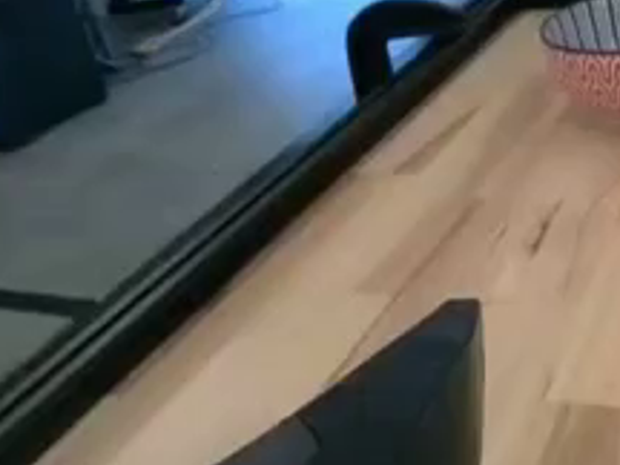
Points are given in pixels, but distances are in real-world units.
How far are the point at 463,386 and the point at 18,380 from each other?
36.3 centimetres

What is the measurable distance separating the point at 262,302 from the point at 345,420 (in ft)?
1.25

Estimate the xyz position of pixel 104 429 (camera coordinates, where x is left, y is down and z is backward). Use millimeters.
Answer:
(77, 77, -403)

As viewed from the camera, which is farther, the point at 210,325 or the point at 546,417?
the point at 210,325

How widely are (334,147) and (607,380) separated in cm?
27.1

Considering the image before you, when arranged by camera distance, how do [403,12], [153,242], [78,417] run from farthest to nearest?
[153,242], [403,12], [78,417]

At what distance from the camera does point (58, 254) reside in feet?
8.40

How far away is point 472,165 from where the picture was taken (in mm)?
529

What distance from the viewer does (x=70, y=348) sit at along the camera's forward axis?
0.43m

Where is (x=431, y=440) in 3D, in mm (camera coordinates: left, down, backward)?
(-10, 17, -79)

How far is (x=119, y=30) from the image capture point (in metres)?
4.27

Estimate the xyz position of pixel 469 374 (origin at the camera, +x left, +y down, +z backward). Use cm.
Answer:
(-1.6, 1.4, -9.2)

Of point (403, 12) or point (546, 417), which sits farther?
point (403, 12)

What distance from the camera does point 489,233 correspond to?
45.4 cm

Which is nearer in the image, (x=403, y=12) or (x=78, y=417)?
(x=78, y=417)

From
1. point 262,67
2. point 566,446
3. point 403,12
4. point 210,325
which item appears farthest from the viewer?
point 262,67

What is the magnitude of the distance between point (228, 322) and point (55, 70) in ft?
10.51

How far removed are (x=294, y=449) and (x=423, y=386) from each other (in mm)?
15

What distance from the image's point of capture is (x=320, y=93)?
3.16 meters

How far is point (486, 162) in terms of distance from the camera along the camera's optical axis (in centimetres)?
52.8

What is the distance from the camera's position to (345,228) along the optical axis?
501 millimetres

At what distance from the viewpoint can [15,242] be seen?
2687 millimetres

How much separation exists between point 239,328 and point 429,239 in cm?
9.9
